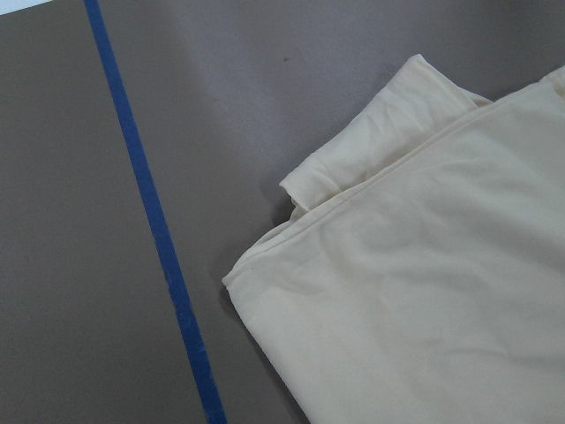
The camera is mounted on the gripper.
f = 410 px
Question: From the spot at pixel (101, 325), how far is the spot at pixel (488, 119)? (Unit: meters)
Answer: Roughly 0.268 m.

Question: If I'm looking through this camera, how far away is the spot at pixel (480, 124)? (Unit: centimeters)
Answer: Roughly 26.2 cm.

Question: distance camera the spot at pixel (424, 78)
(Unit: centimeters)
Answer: Roughly 27.8 cm.

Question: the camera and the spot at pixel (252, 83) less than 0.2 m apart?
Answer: Nope.

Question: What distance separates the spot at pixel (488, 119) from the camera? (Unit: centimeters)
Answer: Roughly 26.3 cm.

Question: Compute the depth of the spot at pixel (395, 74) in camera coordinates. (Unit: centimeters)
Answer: Roughly 28.5 cm.

